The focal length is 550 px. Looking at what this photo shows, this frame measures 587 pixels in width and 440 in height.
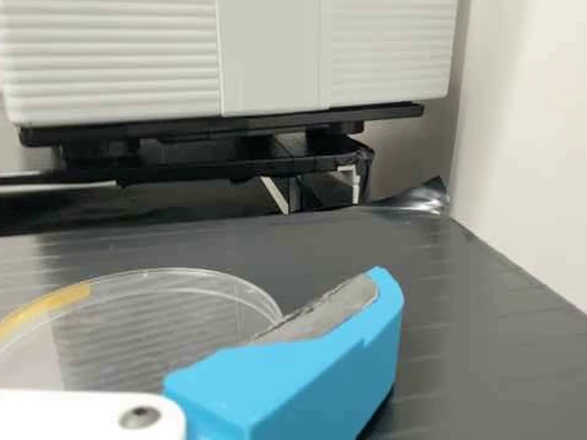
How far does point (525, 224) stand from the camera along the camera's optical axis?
448mm

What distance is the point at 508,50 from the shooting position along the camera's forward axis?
436mm

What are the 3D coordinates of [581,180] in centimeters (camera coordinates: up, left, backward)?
(2.8, -20.6, -38.8)

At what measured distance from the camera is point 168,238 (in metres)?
0.283

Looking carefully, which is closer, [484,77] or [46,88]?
[46,88]

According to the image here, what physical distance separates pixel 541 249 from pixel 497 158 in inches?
3.40

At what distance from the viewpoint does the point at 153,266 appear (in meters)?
0.254

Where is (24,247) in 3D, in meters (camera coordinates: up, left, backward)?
(-0.013, 0.131, -0.273)

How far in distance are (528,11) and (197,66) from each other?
0.821 ft

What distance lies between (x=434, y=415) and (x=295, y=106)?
294 millimetres

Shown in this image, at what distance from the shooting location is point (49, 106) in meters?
0.345

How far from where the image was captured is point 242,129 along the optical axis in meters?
0.429

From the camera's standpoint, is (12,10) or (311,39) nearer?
(12,10)

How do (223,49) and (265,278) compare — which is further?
(223,49)

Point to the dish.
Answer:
(145, 328)

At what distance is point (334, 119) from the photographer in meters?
0.463

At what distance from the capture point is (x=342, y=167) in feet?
1.574

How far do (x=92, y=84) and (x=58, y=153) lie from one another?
14.5 cm
